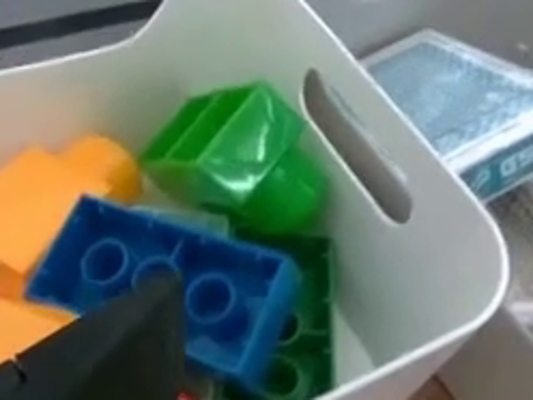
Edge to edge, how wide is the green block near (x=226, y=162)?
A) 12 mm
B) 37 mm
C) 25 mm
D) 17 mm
B) 37 mm
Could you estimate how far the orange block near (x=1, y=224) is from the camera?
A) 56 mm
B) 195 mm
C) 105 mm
B) 195 mm
